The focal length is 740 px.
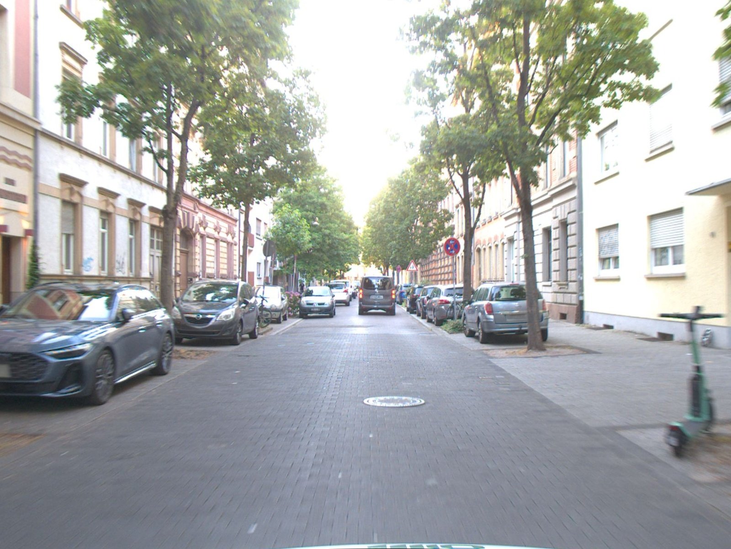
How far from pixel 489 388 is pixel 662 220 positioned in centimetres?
942

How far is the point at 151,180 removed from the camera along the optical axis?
88.2 feet

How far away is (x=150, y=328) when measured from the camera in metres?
11.3

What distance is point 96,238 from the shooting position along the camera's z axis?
2168 centimetres

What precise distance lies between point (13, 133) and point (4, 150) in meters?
0.55

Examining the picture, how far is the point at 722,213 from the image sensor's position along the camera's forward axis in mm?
14460

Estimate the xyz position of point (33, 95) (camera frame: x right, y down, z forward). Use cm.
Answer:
(-786, -403, 1767)

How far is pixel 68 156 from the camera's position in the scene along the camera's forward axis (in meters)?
19.7

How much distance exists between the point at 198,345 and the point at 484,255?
29428 mm

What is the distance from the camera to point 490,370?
12.6 m

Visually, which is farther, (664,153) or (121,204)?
(121,204)

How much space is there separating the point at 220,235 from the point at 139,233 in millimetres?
13891

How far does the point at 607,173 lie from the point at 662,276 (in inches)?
211

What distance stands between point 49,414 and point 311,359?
236 inches

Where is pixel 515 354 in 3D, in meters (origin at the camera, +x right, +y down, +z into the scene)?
(3.15, 1.59, 15.40)

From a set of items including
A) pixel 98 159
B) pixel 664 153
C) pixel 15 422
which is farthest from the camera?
pixel 98 159

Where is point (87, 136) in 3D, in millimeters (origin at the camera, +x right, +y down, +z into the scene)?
(-7833, -3715, 21032)

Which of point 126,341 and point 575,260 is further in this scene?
point 575,260

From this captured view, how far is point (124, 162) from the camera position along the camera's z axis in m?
24.1

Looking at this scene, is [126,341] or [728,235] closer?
[126,341]

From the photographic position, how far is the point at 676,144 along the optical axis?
1662 centimetres

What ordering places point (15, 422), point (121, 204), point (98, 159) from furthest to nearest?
point (121, 204), point (98, 159), point (15, 422)

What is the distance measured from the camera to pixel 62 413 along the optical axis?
338 inches
